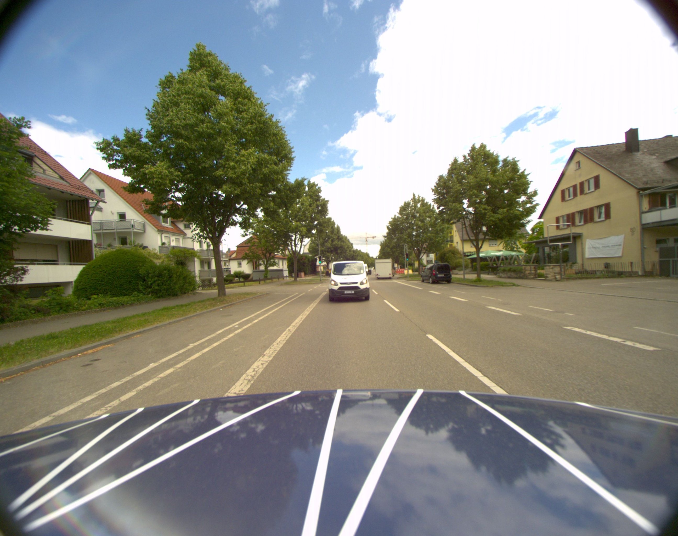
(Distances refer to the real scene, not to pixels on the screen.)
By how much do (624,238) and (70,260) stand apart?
4062cm

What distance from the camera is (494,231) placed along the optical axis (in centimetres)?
1964

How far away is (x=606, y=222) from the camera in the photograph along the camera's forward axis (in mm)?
19848

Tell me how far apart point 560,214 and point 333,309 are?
2861cm

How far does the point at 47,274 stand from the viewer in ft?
45.0

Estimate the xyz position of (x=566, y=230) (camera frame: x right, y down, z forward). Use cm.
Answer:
(2299, -409, 2421)

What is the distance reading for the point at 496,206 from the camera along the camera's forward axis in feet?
56.0

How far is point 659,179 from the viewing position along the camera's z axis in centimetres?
1743

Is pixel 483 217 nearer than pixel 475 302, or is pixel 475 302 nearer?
pixel 475 302

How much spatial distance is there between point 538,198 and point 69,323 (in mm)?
25031

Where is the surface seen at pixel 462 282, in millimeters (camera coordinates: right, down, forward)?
(10482, 984, 20518)

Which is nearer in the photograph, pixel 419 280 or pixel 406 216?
pixel 419 280

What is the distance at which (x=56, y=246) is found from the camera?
15575mm

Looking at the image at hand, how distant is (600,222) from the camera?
803 inches

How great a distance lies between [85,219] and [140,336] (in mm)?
16637

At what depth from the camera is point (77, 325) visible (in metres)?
7.61

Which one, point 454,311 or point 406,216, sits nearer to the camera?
point 454,311

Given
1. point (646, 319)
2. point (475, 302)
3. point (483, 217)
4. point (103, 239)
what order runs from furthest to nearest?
point (103, 239) > point (483, 217) > point (475, 302) > point (646, 319)

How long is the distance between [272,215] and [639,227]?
26.2 meters

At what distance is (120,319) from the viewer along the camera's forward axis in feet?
28.0

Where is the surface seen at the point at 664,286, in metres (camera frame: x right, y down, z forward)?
(16.31, 0.80, 11.98)

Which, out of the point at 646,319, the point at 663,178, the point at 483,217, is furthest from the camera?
the point at 663,178

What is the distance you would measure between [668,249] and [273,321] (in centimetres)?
2355
